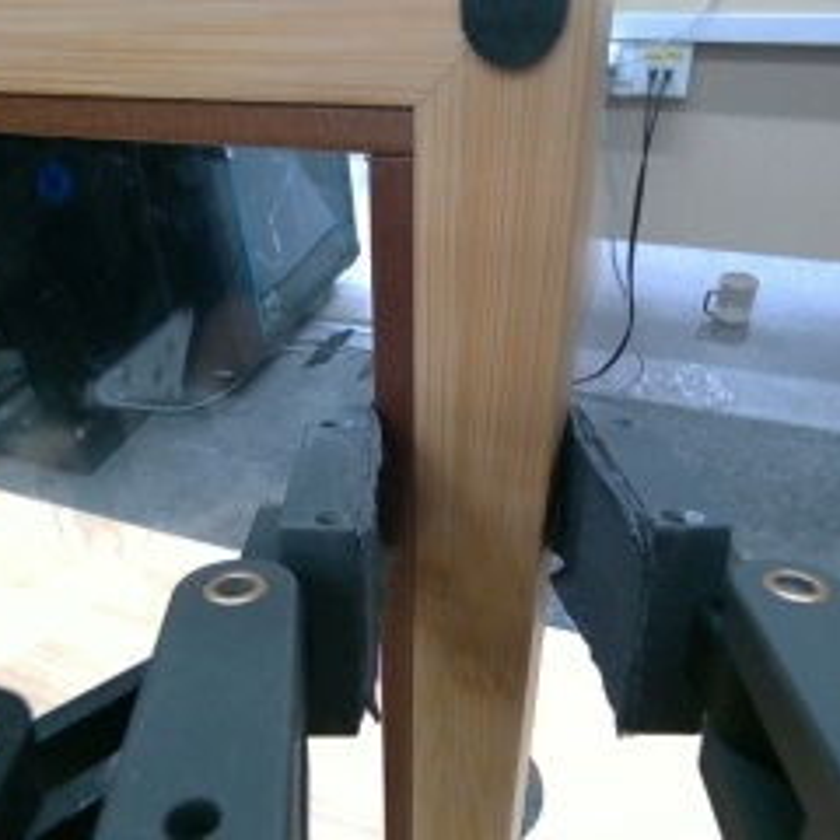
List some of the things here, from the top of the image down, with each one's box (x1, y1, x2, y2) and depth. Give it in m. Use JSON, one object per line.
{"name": "white power outlet", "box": [609, 42, 693, 98], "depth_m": 1.231}
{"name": "black power cord", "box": [574, 70, 672, 385], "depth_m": 1.232}
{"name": "white mug", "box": [704, 273, 760, 326], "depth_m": 1.751}

